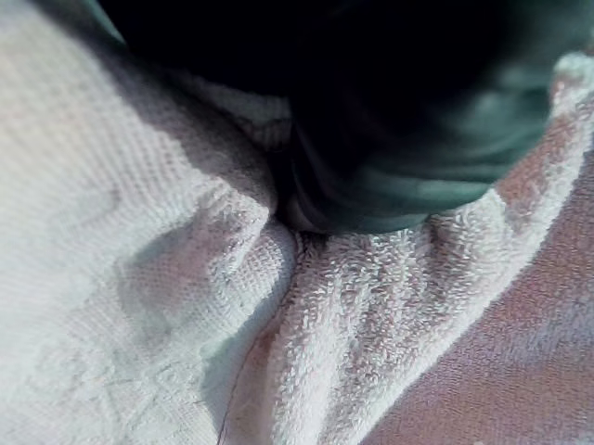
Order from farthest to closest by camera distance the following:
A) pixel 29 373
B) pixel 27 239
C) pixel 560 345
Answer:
pixel 560 345, pixel 29 373, pixel 27 239

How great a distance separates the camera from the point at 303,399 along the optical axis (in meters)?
0.083

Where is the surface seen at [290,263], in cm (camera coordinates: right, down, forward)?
(-0.4, 0.9, 7.8)

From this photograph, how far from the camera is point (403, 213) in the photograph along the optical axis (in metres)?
0.067

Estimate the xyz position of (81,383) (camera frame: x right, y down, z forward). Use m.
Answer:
(-0.073, 0.049, 0.092)

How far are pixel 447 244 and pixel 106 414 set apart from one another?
12.3 centimetres

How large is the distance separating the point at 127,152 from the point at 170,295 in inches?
1.52

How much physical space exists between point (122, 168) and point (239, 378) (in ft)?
0.238

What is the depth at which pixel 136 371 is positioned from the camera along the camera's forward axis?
9.2 centimetres

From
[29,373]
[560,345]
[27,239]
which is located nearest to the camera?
[27,239]

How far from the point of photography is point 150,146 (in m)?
0.065

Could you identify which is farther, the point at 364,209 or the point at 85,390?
the point at 85,390

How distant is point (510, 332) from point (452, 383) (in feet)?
0.111

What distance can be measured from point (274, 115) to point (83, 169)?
4.4 centimetres

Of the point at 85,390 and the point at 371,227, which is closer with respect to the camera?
the point at 371,227

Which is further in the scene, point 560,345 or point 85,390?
point 560,345

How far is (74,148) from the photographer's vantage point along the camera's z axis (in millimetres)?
58

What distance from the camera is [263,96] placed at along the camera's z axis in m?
0.069

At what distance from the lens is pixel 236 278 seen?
0.244ft

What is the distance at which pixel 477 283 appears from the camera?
7.5 cm

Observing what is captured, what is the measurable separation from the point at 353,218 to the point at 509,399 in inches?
4.97

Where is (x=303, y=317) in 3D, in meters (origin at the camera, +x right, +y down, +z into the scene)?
(0.000, 0.023, 0.077)

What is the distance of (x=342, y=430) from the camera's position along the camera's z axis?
0.092 meters
